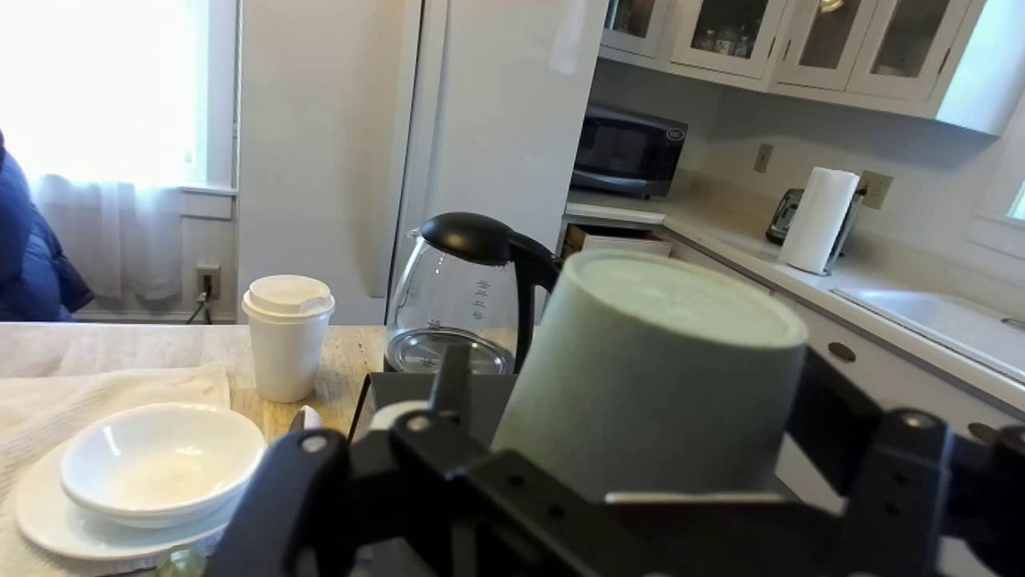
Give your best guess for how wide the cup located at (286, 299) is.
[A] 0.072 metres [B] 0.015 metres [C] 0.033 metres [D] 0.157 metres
[A] 0.072 metres
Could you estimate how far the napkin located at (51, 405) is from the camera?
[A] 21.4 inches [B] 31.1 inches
[A] 21.4 inches
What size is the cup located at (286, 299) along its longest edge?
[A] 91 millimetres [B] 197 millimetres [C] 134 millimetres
[C] 134 millimetres
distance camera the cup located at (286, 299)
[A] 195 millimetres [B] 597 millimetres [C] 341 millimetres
[B] 597 millimetres
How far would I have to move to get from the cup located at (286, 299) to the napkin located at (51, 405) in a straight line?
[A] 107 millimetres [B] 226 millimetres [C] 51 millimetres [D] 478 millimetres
[B] 226 millimetres
